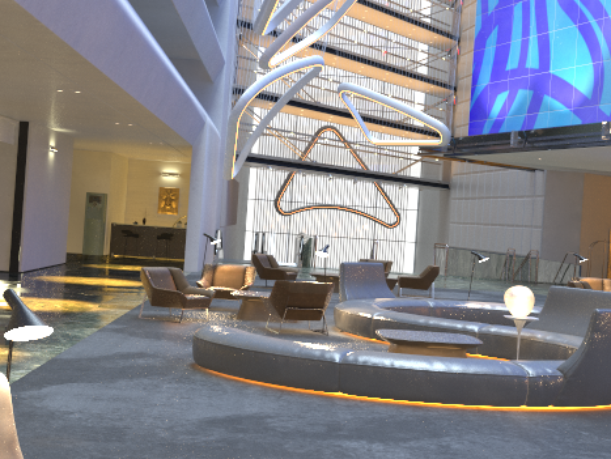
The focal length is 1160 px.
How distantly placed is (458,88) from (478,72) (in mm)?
19030

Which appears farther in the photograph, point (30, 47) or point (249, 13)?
point (249, 13)

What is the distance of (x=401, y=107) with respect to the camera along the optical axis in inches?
1516

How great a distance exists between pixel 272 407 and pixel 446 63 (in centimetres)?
5099

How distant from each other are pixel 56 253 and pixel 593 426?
874 inches

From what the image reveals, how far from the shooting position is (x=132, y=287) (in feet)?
79.3

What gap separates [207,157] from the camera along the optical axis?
107ft

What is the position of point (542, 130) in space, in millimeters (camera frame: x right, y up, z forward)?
(6828, 2869, 33343)

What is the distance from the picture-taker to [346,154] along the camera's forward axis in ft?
169

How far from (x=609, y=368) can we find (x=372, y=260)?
1789cm

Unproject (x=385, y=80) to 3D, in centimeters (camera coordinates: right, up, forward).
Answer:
(400, 747, 5788)

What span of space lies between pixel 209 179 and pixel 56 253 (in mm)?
5952

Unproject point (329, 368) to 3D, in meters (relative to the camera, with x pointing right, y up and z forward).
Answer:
(0.22, -1.29, 10.84)

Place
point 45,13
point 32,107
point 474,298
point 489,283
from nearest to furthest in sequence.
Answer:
point 45,13 → point 32,107 → point 474,298 → point 489,283

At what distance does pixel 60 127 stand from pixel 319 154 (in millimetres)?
22789

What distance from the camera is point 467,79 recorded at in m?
58.2

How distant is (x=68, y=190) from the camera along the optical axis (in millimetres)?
31429

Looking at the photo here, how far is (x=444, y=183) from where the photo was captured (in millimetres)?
59838

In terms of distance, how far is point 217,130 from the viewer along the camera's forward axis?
38.9 m

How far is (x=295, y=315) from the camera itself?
1656cm

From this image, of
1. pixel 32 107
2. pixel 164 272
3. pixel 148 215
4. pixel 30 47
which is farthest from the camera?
pixel 148 215

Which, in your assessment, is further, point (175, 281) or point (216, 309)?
point (216, 309)

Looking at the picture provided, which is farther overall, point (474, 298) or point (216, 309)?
point (474, 298)
